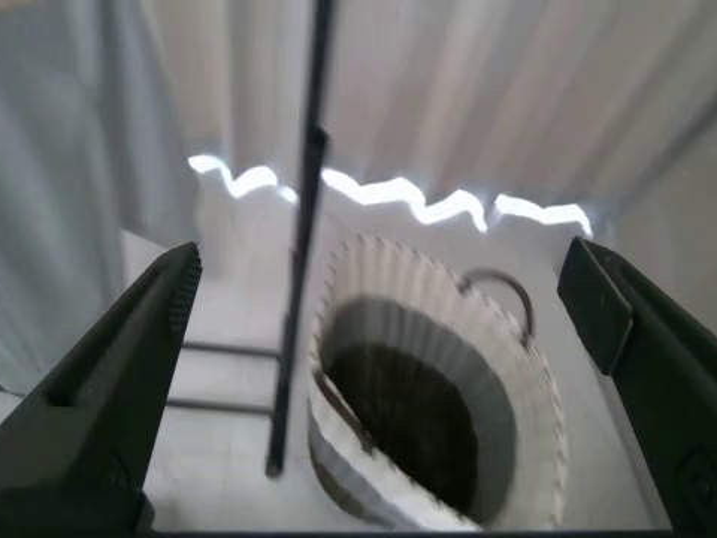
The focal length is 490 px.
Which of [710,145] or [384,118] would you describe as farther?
[384,118]

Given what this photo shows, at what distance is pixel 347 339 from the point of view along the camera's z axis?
1.003 metres

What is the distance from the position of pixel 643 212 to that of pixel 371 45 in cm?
79.3

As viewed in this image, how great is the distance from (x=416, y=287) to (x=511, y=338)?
0.192 metres

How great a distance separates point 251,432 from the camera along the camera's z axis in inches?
41.50

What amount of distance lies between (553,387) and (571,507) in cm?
59.0

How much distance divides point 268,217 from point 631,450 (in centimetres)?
112.6

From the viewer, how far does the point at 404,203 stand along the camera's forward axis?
1.509 meters

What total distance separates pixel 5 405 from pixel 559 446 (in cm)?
107.5

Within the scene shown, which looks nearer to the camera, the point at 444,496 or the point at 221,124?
the point at 444,496

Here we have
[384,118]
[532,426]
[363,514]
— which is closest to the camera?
[532,426]

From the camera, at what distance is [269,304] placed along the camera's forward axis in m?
1.249

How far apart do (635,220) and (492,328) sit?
69.0 centimetres

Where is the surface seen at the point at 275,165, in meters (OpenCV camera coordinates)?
(-0.242, -0.303, 1.411)

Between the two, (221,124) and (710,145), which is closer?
(710,145)

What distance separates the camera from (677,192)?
1.148 metres

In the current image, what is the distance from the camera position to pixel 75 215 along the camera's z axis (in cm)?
61.8

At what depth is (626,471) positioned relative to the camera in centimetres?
118.6

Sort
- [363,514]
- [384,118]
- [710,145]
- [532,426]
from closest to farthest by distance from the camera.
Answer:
[532,426], [363,514], [710,145], [384,118]

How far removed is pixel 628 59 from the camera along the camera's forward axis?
3.796ft

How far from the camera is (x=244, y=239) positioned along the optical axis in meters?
1.341

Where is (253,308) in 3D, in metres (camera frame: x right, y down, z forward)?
(-0.268, 0.100, 1.233)

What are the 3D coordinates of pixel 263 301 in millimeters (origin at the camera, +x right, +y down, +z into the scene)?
(-245, 82, 1252)
